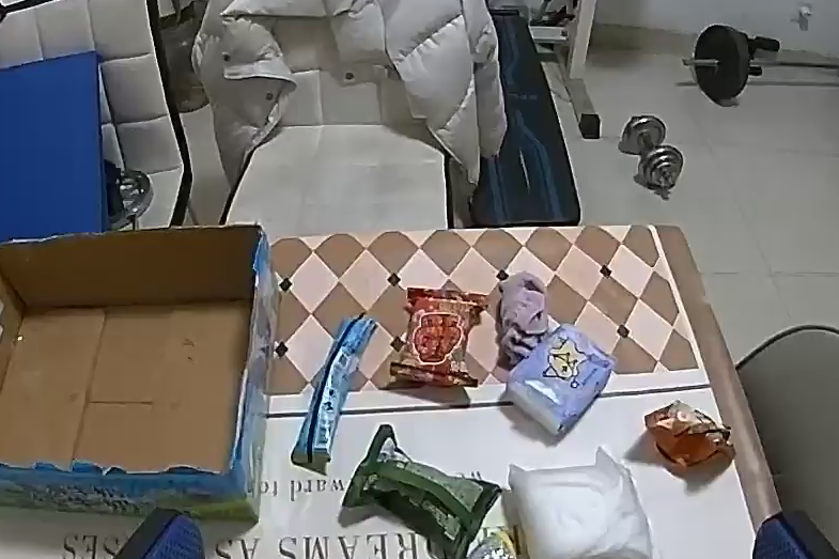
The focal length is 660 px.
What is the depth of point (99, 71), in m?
1.05
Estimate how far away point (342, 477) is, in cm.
57.6
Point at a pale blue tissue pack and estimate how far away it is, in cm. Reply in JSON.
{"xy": [561, 388], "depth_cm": 61.3}
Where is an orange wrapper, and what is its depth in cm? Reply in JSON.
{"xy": [685, 434], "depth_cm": 57.8}
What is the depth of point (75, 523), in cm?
51.8
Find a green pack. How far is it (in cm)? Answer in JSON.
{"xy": [422, 492], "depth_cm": 53.4}
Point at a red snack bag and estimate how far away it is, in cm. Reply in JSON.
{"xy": [439, 336], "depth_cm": 63.6}
